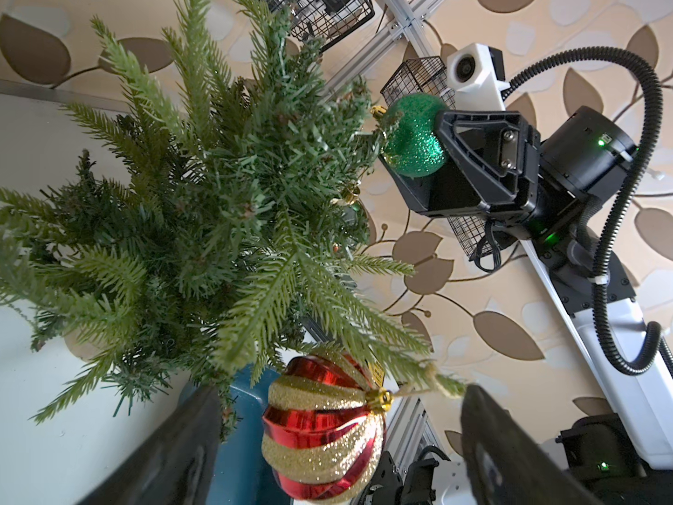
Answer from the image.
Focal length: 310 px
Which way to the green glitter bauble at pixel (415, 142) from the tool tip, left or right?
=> Right.
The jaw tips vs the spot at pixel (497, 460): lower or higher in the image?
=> The jaw tips are higher in the image.
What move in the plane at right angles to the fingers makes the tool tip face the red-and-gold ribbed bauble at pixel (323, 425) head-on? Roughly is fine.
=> About 1 cm left and 7 cm down.
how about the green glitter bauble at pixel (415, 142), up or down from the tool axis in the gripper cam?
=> The answer is up.
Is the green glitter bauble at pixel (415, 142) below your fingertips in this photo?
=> No.
